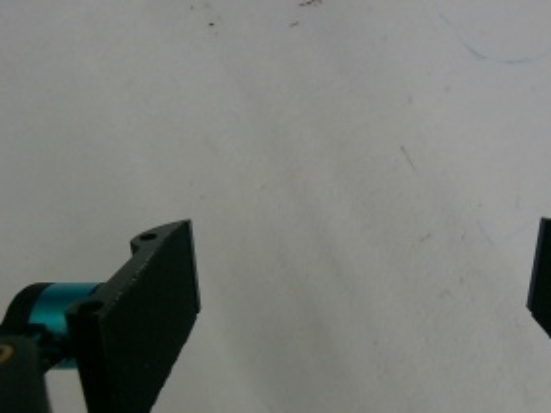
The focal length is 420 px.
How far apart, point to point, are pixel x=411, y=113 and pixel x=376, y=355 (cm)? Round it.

12 cm.

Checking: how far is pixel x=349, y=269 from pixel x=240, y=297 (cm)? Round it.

5 cm.

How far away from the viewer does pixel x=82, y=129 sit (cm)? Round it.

20 cm.

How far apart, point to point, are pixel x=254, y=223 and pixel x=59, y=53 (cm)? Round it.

12 cm.

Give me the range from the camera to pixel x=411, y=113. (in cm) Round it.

21 cm.

